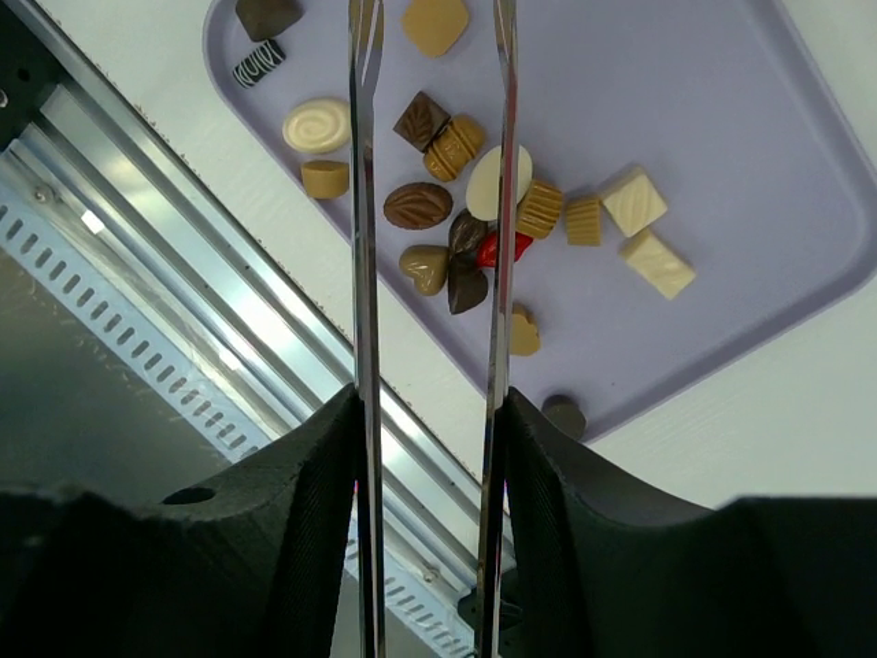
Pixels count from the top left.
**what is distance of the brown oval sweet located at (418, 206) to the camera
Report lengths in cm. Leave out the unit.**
27.2

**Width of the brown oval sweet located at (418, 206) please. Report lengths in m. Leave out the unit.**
0.023

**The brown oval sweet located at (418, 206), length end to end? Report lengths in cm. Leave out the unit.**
3.6

